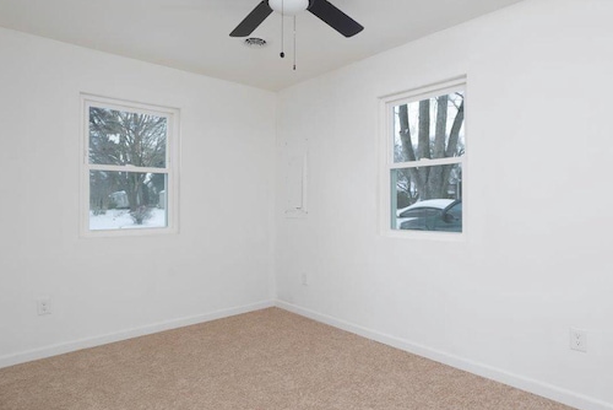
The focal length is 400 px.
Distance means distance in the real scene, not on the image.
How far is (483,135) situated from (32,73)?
3.36m

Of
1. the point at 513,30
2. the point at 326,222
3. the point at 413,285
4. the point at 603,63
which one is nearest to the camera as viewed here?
the point at 603,63

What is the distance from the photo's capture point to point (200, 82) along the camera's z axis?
4.07 meters

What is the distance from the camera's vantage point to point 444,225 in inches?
120

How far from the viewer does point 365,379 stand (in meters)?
2.67

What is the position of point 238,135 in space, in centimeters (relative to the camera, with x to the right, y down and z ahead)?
(-72, -74, 435)

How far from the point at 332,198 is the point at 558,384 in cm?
229

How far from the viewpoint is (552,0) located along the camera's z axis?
2.34m

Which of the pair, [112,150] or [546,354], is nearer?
[546,354]

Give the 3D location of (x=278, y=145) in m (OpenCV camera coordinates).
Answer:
(-0.31, -0.67, 4.59)

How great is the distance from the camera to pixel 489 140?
2659mm

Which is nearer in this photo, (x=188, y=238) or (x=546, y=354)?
(x=546, y=354)

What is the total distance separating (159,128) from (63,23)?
3.88 feet

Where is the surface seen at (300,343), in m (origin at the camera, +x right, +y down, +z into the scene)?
(-0.04, 1.16, 3.41)

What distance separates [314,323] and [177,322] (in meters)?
1.30

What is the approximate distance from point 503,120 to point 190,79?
289cm

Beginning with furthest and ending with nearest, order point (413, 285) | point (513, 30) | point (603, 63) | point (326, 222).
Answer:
1. point (326, 222)
2. point (413, 285)
3. point (513, 30)
4. point (603, 63)

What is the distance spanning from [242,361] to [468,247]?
6.08 feet

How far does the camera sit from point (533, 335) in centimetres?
242

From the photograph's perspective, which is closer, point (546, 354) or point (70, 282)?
point (546, 354)

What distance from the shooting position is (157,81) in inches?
149

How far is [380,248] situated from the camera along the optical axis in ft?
11.1

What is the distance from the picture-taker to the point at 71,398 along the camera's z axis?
2529 mm
